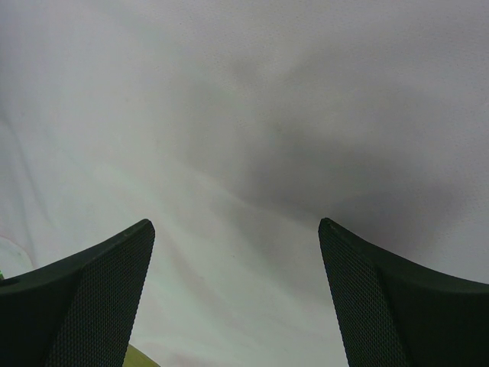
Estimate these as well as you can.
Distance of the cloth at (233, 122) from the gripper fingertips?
5.3 cm
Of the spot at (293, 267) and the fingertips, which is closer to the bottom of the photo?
the spot at (293, 267)
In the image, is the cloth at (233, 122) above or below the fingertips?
above
